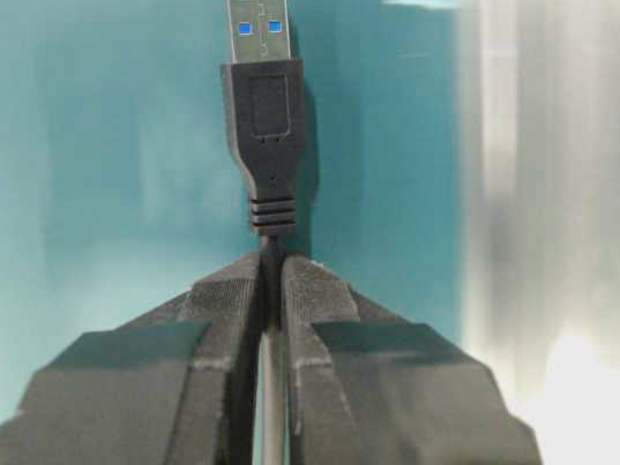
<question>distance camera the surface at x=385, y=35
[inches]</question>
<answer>Looks like 5.8 in.</answer>
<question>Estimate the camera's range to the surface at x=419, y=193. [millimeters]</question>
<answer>Its depth is about 158 mm.</answer>
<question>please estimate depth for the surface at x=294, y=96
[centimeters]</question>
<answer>It's about 15.1 cm away.</answer>
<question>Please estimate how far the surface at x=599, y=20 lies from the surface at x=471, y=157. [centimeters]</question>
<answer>About 3.4 cm apart.</answer>
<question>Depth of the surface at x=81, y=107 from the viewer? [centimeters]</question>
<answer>It's roughly 14.9 cm from the lens.</answer>
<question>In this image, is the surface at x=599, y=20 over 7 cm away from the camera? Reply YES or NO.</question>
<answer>YES.</answer>
